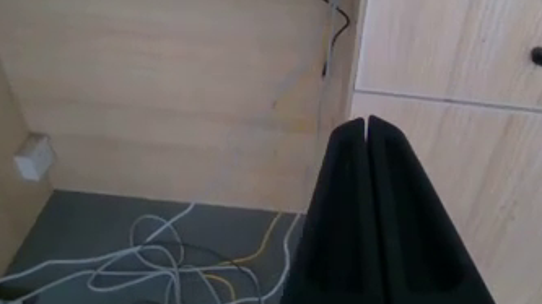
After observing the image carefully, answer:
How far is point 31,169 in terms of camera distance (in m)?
1.306

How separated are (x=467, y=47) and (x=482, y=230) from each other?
27.3cm

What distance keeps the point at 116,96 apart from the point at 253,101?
301 millimetres

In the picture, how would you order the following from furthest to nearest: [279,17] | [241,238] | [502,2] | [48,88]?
[241,238] → [48,88] → [279,17] → [502,2]

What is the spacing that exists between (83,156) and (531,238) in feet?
3.486

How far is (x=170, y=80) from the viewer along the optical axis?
1167 millimetres

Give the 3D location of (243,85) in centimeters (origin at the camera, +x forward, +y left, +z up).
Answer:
(114.5, 4.6, 13.9)

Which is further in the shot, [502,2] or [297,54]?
[297,54]

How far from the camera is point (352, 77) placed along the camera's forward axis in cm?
53.6

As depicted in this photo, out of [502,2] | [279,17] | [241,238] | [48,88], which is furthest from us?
[241,238]

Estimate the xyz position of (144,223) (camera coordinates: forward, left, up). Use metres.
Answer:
(1.386, 0.301, -0.179)

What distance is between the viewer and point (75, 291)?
4.190 ft

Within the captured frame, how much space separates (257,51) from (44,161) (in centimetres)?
60.9

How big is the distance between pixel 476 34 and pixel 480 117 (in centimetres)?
9.9

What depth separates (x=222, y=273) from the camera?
1284 millimetres

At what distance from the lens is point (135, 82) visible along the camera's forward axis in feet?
3.890

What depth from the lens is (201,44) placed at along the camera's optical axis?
1093 mm

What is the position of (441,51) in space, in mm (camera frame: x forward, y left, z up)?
(492, -165, 95)

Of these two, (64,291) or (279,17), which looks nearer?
(279,17)

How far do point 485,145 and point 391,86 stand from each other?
5.15 inches

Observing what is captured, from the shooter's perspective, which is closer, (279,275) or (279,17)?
(279,17)

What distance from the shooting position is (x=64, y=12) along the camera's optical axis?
109.7cm

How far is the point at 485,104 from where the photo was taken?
1.721ft
